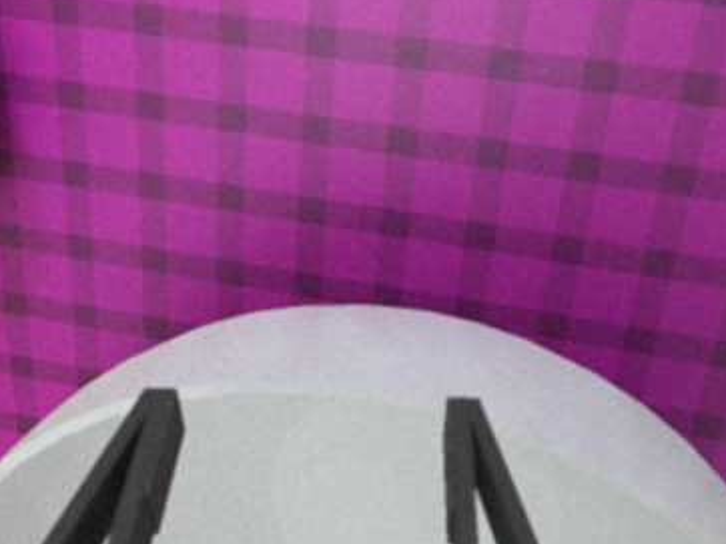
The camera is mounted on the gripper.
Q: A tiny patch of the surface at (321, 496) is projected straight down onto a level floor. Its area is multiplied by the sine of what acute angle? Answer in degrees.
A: 90 deg
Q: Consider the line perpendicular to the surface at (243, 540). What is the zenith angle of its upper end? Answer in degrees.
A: 33 deg
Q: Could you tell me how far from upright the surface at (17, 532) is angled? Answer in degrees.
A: 15 deg
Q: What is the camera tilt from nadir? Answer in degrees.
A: 28 deg
